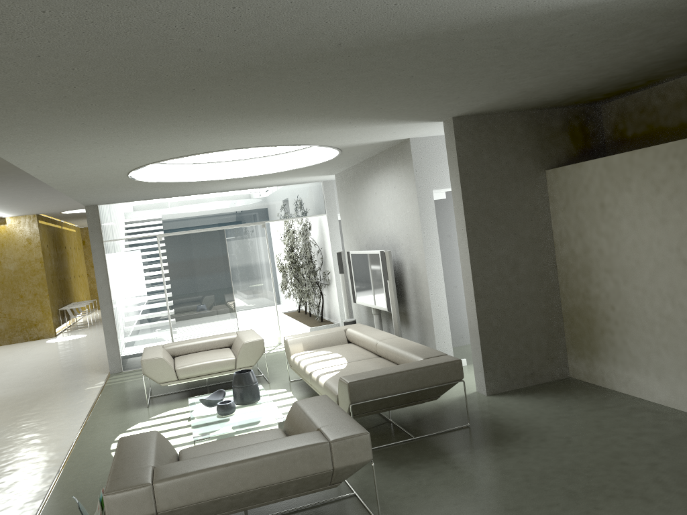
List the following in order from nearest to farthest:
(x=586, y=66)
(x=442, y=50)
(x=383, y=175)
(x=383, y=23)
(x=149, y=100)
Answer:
(x=383, y=23)
(x=442, y=50)
(x=149, y=100)
(x=586, y=66)
(x=383, y=175)

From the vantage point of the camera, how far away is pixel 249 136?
525cm

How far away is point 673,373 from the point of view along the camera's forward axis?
4736mm

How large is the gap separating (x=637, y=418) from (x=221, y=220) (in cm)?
712

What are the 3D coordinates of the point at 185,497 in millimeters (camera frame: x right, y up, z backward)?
(-845, -1286, -3182)

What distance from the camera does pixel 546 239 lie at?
594 centimetres

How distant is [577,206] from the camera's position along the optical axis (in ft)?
18.2

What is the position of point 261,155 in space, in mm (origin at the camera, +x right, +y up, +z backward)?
(-1122, 1399, -8189)

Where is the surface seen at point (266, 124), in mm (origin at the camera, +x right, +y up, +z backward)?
(-628, 1078, -4818)

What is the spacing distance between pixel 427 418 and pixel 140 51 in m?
3.91

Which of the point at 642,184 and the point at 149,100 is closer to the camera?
the point at 149,100

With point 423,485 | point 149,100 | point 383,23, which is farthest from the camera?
point 423,485

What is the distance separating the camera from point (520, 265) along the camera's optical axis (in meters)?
5.86

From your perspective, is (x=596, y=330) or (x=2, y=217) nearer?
(x=596, y=330)

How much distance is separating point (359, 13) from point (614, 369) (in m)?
4.19

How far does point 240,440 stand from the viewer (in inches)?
160

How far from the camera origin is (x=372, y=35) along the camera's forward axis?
2.96 metres

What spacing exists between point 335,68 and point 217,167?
196 inches

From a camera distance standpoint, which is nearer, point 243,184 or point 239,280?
point 243,184

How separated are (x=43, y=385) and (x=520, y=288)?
745cm

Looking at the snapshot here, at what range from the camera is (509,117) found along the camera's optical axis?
5.82 m

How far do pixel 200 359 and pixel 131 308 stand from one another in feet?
9.24

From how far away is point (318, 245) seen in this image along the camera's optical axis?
37.4 feet
